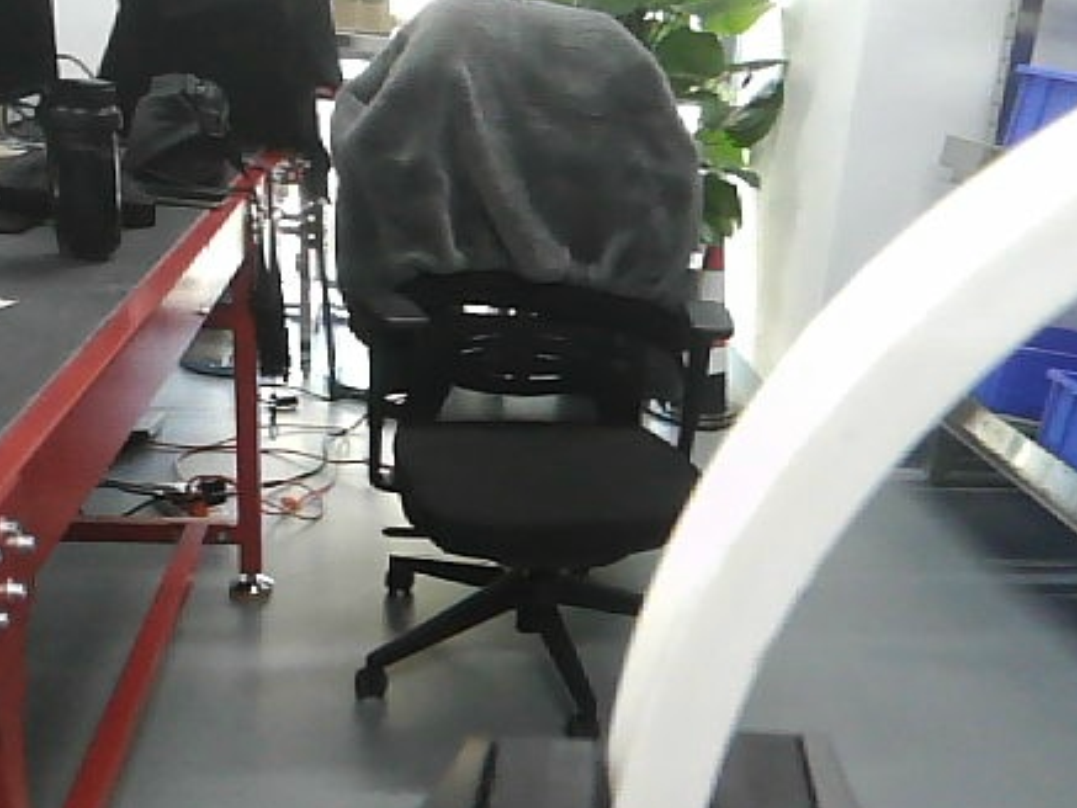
The distance between the camera and the black bottle located at x=87, y=168 comes out to 57.5 inches.
The length of the black bottle located at x=87, y=168 is about 8.2 inches.
From the lens, the PVC pipe located at x=972, y=291 is about 3.0 inches away.
Going straight from the PVC pipe located at x=972, y=291 to the black bottle located at x=87, y=168 covers 61.8 inches.
